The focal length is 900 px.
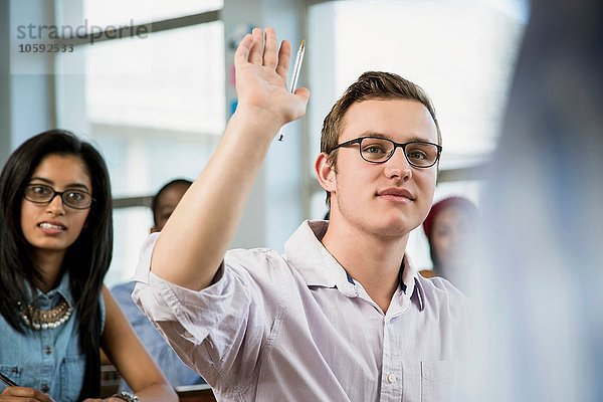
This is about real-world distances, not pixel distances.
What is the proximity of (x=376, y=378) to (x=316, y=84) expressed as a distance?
3811 millimetres

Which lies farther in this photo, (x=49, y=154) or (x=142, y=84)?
(x=142, y=84)

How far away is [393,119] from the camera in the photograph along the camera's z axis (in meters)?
1.56

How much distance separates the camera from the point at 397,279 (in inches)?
63.2

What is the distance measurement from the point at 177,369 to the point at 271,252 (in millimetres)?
2007

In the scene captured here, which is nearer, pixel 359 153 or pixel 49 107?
pixel 359 153

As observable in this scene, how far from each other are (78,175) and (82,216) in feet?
0.40

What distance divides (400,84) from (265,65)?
73 cm

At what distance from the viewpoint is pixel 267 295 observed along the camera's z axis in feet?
4.42

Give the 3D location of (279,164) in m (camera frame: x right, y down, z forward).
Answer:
(-0.12, -0.20, 4.97)

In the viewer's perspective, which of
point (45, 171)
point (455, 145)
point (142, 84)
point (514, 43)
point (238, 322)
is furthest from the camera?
point (142, 84)

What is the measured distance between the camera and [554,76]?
335 millimetres

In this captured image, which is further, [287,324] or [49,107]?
[49,107]

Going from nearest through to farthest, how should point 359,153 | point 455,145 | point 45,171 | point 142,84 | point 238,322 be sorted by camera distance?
1. point 455,145
2. point 238,322
3. point 359,153
4. point 45,171
5. point 142,84

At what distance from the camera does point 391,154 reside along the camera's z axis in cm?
151

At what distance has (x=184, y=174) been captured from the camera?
5504mm

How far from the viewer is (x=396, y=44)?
14.8ft

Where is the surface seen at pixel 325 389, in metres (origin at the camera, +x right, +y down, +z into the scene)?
(0.04, 0.29, 1.38)

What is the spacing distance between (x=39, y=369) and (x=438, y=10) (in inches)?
77.4

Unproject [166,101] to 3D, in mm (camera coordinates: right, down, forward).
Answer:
(-840, -621, 5621)

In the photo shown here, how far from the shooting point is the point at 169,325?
3.47 feet

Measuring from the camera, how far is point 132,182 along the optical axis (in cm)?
574

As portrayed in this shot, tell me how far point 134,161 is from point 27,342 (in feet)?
11.7
